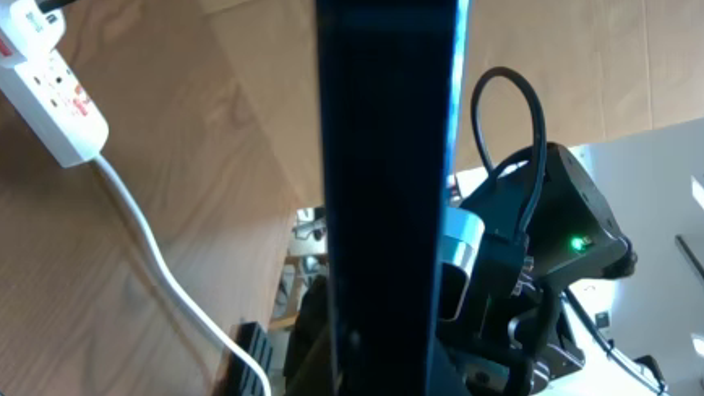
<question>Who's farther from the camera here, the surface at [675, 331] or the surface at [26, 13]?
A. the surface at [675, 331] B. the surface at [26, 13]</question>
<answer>A.</answer>
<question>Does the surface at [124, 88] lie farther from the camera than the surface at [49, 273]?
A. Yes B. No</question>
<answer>A.</answer>
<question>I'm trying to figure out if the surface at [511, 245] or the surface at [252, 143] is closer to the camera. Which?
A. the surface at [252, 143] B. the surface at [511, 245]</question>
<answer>B.</answer>
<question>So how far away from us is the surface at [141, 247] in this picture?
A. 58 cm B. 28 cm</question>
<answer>A.</answer>
